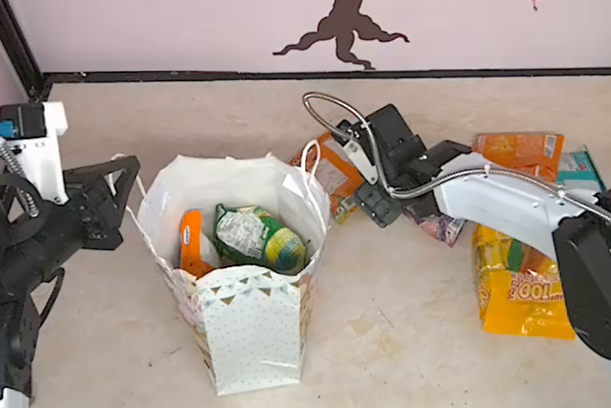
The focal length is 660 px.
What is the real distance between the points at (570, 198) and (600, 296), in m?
0.093
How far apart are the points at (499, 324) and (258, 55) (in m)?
0.638
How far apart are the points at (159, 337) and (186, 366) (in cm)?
5.8
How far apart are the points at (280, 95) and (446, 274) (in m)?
0.445
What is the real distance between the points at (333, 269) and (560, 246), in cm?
47.7
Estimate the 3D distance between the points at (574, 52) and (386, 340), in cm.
67.6
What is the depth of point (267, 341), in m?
0.794
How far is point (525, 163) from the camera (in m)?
1.047
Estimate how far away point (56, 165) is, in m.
0.578
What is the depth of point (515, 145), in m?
1.083
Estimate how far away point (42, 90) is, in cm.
122.7
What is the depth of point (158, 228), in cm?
77.9
